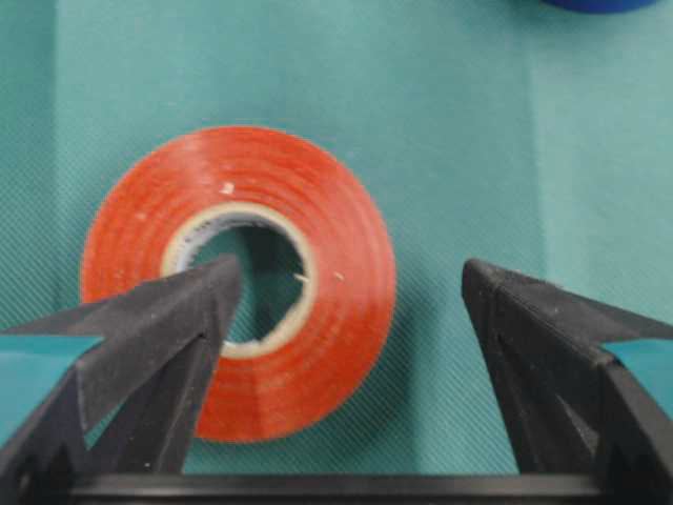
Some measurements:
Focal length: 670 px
(1) Give me the depth of point column 87, row 477. [inches] Answer in JSON.
Solution: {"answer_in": 3.8}
(2) Give me the depth of point column 537, row 401. [inches] Answer in JSON.
Solution: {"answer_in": 5.1}
(3) Give me the depth of point column 405, row 403. [inches] Answer in JSON.
Solution: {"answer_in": 6.8}
(4) Give me the depth of point column 99, row 43. [inches] Answer in JSON.
Solution: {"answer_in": 7.2}
(5) Give me the depth of point column 212, row 133. [inches] Answer in JSON.
Solution: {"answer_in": 6.4}
(6) Give me the depth of point column 341, row 225. [inches] Answer in JSON.
Solution: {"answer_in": 6.3}
